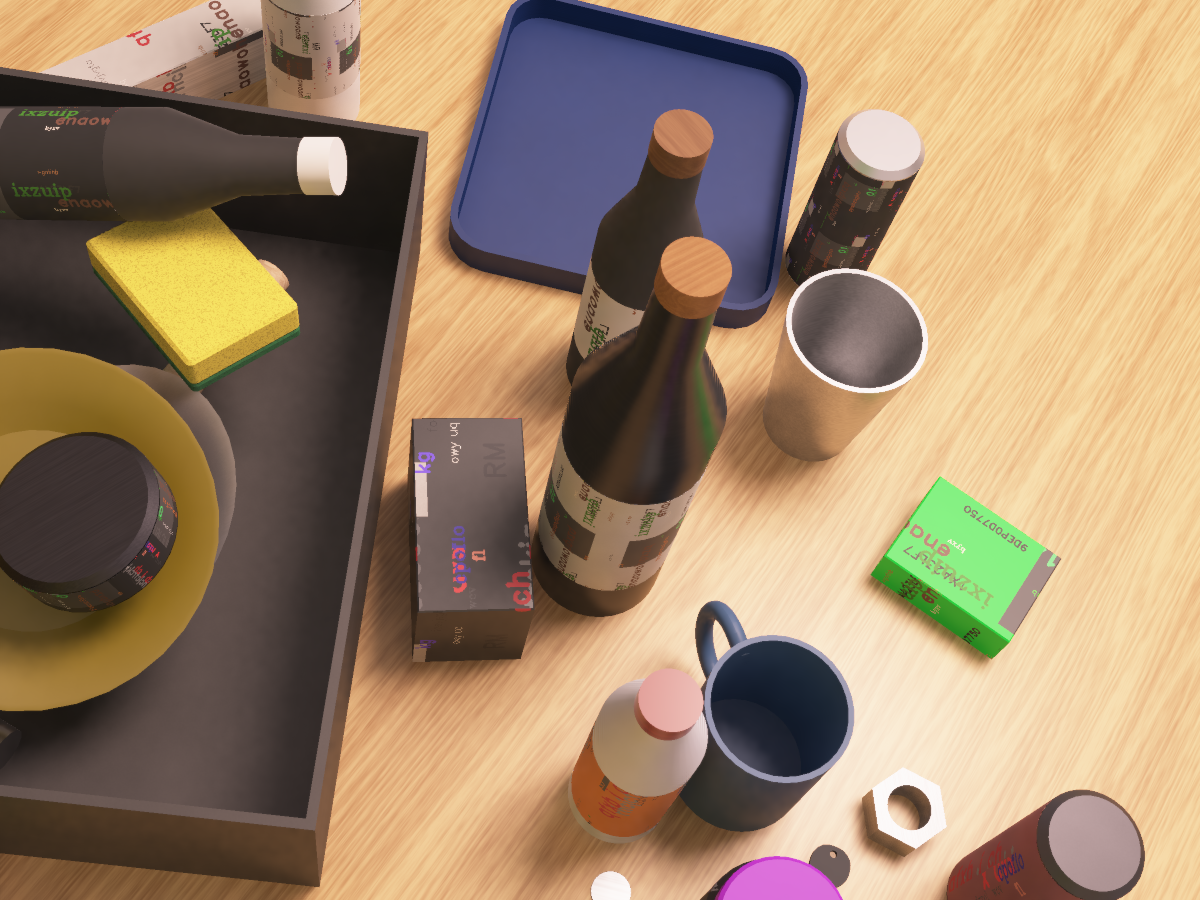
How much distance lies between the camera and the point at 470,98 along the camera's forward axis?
3.445 ft

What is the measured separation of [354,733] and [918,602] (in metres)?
0.336

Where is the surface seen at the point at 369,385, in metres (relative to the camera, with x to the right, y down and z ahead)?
(-0.139, -0.039, 0.934)

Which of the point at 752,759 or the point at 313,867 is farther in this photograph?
the point at 752,759

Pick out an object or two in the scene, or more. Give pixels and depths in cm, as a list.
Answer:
- sponge (195, 294): 81.7 cm
- box (966, 568): 90.4 cm

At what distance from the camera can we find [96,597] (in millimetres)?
742

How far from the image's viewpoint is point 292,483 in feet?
2.943

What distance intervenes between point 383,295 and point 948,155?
41.4cm

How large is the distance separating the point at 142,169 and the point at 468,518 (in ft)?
0.807

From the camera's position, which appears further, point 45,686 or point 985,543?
point 985,543

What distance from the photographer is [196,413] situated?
81.3 cm

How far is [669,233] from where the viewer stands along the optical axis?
2.654ft

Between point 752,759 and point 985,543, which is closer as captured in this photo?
point 752,759

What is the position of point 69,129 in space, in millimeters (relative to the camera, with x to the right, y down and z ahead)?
(-275, -166, 804)

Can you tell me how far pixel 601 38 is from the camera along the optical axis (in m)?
1.087

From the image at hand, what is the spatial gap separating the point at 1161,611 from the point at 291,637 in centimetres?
52.0

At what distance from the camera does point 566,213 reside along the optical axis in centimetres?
101.3

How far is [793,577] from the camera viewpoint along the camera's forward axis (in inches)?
36.16
